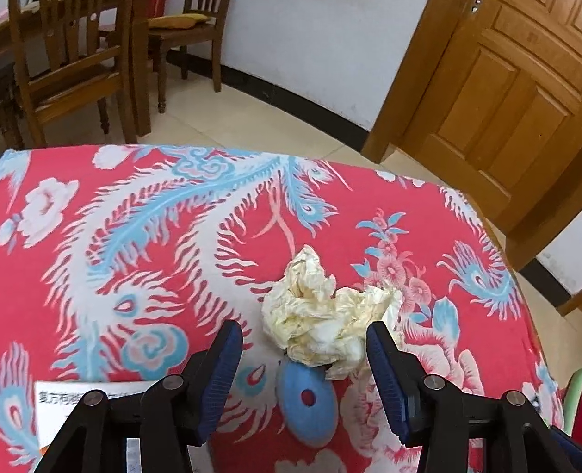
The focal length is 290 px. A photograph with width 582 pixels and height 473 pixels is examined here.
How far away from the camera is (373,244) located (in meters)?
0.21

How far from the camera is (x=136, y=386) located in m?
0.10

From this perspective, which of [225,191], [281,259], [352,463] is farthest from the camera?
[225,191]

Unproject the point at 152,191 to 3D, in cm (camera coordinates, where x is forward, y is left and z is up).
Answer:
(19.8, 10.5, 3.5)

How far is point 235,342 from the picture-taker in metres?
0.11

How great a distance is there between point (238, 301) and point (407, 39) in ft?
3.94

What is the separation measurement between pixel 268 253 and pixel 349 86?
124.0 cm

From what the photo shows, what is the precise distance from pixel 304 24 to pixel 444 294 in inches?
54.42

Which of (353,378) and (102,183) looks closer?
(353,378)

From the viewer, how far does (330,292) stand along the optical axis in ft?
0.45

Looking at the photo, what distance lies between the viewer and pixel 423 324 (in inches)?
6.77

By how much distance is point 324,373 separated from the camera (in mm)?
138

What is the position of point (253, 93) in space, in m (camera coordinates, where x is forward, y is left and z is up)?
(1.507, 0.223, 0.830)

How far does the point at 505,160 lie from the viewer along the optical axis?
105.8 centimetres

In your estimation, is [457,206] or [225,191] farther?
[457,206]

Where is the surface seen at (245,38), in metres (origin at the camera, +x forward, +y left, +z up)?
(1.292, 0.263, 1.098)

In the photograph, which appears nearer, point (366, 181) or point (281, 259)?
point (281, 259)

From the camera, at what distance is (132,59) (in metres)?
0.81

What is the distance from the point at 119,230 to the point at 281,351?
134 mm

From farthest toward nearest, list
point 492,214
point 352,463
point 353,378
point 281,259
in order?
point 492,214, point 281,259, point 353,378, point 352,463

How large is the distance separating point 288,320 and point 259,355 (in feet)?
0.09

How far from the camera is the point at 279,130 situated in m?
1.32

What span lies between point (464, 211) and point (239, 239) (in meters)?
0.24
